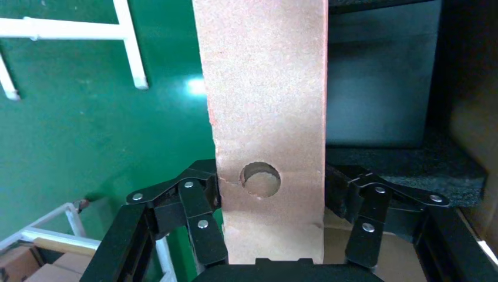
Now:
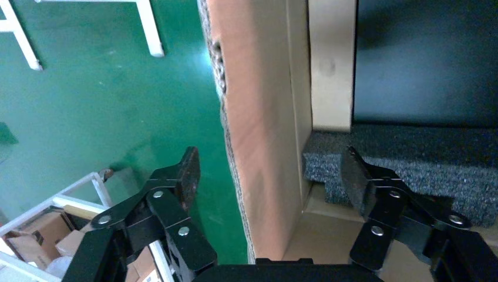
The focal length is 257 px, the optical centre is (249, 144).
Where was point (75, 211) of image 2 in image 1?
[47, 244]
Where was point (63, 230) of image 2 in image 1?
[31, 266]
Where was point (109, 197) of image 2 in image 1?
[83, 228]
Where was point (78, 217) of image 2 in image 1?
[50, 250]
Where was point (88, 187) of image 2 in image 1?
[61, 219]
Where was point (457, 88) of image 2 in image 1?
[389, 118]
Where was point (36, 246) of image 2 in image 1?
out of view
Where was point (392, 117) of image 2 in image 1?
[345, 141]
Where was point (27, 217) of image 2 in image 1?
out of view
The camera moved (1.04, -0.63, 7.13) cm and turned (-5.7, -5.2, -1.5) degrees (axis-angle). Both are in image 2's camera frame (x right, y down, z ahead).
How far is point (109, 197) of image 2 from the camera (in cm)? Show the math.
Same point in image 1: (83, 228)
Lens distortion: small
With the camera's turn undone = (83, 228) rotated by (5.7, 5.2, 1.5) degrees = (116, 193)
Shift in x = 116 - 109 = 7 px, too small to triangulate
Depth ≈ 187.9 cm
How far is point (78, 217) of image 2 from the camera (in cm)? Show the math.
Same point in image 1: (50, 250)
Lens distortion: small
With the camera's turn undone = (50, 250) rotated by (5.7, 5.2, 1.5) degrees = (88, 211)
Shift in x = 88 - 78 = 10 px
Pixels from centre = 88 - 249 = -161 px
Depth = (focal length * move right - pixels from centre * move ahead) / shift = (257 * 1.04 - (-161) * 7.13) / 10 = (267.28 - (-1147.93)) / 10 = 1415.21 / 10 = 141.5 cm
